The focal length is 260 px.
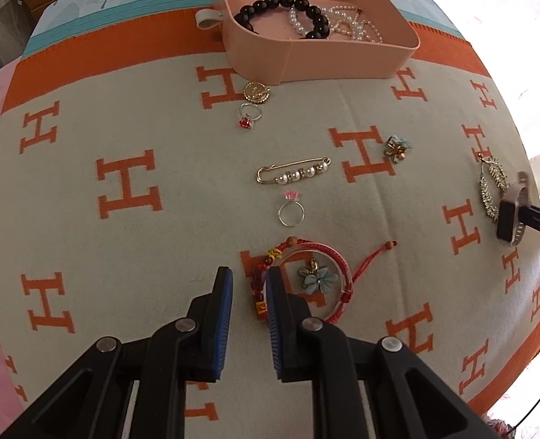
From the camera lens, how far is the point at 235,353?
15.1 cm

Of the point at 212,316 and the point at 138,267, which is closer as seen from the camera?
the point at 212,316

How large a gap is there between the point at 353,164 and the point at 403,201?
5.1 centimetres

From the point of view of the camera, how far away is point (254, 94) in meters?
0.181

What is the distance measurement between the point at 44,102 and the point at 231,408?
0.975 feet

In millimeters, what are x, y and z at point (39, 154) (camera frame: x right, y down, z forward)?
(-189, -51, 149)

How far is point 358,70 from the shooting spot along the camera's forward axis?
0.191 metres

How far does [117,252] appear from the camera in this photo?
150 millimetres

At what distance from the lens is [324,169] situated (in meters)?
0.178

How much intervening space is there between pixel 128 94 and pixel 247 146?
10.8 centimetres

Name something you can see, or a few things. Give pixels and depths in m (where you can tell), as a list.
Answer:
- blue flower brooch (398, 148): 0.188 m
- pearl pin (293, 171): 0.176 m
- gold pendant (256, 92): 0.182 m
- red-stone ring (249, 116)
- pink tray (265, 58): 0.159 m
- orange-H blanket (128, 190): 0.158 m

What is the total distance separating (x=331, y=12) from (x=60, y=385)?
332mm

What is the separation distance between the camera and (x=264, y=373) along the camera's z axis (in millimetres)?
151

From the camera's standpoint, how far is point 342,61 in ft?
0.577

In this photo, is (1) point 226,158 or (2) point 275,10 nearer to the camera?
(1) point 226,158

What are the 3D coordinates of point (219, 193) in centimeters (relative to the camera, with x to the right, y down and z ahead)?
(-3.2, -1.6, 16.7)

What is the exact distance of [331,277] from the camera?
168mm

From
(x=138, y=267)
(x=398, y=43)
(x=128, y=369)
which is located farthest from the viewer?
(x=398, y=43)
